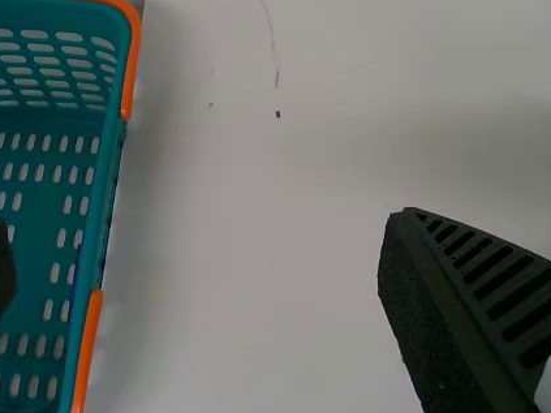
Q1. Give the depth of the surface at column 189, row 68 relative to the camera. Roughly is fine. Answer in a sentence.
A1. Its depth is about 44 centimetres.

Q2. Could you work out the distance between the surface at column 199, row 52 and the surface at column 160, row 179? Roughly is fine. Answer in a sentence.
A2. The distance is about 13 centimetres.

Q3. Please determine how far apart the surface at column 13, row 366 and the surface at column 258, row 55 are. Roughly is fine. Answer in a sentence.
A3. I'd say 38 centimetres.

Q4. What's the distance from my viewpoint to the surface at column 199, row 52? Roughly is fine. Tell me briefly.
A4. Estimated at 45 centimetres.

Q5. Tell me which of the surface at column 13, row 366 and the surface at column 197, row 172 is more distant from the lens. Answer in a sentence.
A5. That's the surface at column 13, row 366.

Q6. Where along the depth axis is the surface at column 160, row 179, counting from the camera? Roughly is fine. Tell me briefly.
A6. 41 centimetres, roughly.

